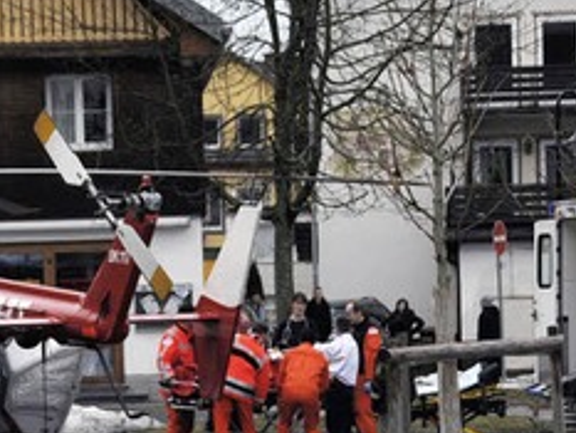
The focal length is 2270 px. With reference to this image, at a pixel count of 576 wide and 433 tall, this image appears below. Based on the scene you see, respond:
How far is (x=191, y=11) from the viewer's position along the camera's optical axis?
35.6m

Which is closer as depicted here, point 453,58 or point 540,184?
point 453,58

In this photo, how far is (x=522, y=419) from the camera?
32.7 metres

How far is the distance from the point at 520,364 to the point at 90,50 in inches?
439

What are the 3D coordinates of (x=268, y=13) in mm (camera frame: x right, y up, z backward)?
(-257, 2635, -29462)

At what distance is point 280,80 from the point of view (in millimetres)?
29210

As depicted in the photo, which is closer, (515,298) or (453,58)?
(453,58)

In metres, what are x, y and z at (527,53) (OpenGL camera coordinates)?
(5.28, 3.59, -49.96)

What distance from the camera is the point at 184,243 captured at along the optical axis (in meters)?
38.5

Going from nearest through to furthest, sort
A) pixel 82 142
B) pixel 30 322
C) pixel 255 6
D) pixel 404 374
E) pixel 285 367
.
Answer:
pixel 404 374, pixel 30 322, pixel 285 367, pixel 255 6, pixel 82 142

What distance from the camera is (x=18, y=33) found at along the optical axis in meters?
37.7

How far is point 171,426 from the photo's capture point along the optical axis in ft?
79.8

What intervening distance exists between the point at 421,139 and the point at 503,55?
19.4 m

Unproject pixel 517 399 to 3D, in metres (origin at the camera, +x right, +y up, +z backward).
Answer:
(3.84, -3.06, -37.89)

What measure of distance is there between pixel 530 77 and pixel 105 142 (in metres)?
13.1

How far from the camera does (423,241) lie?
52.2 m

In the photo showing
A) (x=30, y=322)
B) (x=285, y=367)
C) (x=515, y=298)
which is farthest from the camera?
(x=515, y=298)

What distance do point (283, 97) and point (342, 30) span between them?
7.68ft

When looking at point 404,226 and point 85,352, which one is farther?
point 404,226

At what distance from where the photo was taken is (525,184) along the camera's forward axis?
48.5m

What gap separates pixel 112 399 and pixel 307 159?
31.3 ft

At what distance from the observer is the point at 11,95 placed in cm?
3801

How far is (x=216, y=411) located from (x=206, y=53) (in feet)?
42.8
